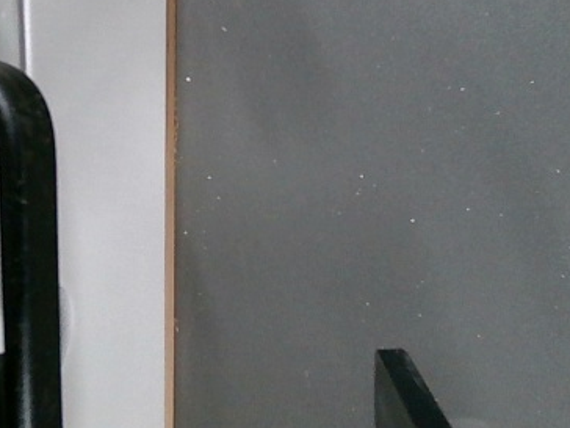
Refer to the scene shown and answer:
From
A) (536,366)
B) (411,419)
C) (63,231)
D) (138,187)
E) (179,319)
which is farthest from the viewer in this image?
(179,319)

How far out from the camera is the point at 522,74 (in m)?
0.251

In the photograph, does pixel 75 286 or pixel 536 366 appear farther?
pixel 536 366

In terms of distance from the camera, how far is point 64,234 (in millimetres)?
197

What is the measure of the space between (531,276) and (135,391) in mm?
178

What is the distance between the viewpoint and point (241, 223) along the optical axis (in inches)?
11.45

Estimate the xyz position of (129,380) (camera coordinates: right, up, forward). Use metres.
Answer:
(-0.067, -0.071, 0.262)

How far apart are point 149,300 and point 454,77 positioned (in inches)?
6.52

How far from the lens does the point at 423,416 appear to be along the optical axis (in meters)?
0.124

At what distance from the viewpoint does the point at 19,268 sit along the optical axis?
0.124 m

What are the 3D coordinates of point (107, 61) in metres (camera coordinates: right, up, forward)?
(-0.066, 0.056, 0.217)

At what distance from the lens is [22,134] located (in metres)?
0.120

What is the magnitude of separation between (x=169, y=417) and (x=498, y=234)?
7.31 inches

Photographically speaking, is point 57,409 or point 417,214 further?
point 417,214

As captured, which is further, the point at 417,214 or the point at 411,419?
the point at 417,214

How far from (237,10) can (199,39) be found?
0.023 metres

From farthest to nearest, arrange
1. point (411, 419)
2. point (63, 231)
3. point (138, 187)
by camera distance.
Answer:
point (138, 187)
point (63, 231)
point (411, 419)

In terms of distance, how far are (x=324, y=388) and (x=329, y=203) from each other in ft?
0.296

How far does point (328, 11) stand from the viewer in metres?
0.261

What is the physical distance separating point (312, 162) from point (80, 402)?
5.44 inches

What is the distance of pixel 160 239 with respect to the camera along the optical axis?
0.930ft

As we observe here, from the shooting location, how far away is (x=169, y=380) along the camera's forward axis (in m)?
0.313

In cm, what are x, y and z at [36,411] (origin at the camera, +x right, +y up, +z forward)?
(-5.5, -4.4, 13.4)
